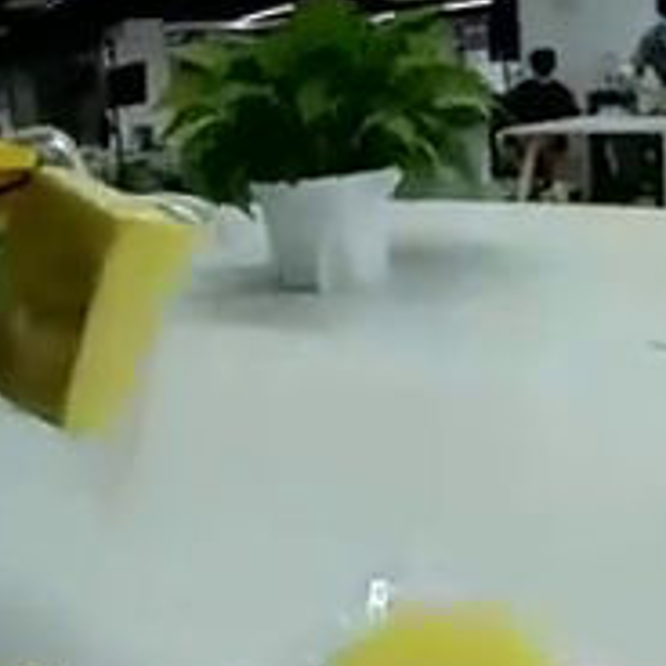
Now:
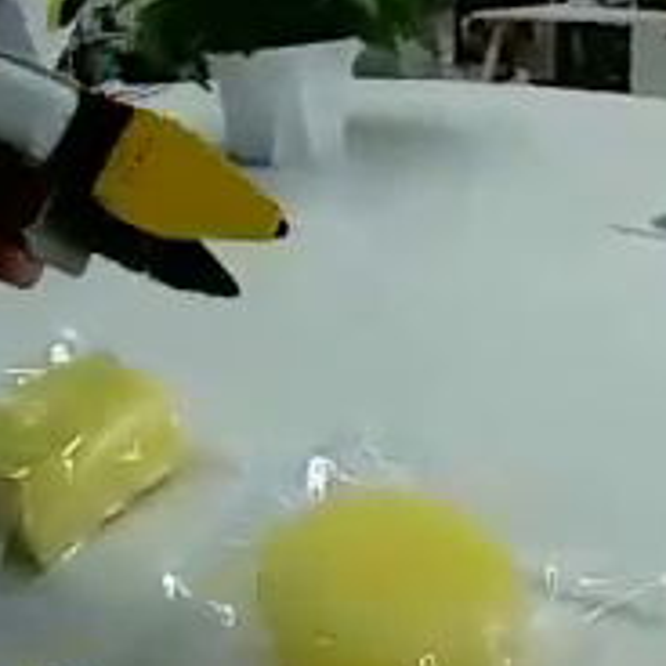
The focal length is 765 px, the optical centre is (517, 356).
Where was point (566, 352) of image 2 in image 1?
[610, 471]
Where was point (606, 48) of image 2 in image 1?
[639, 157]
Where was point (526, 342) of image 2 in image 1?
[571, 462]
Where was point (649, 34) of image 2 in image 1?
out of view
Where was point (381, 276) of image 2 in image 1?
[430, 402]
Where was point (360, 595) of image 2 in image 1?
out of view
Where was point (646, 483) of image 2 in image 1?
out of view
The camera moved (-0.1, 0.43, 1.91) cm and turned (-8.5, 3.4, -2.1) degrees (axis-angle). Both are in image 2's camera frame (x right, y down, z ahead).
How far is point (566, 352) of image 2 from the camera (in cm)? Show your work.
Match in image 1: (610, 471)
Lens distortion: small
Corrected for the turn = (610, 471) rotated by (8.5, -3.4, 2.1) degrees = (561, 359)
Parallax in y = 359 − 352 = 7 px, too small to triangulate
Depth by eye ≈ 40.8 cm
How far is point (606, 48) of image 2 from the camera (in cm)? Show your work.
Match in image 1: (639, 157)
Lens distortion: too large to triangulate
Depth by eye ≈ 344.7 cm
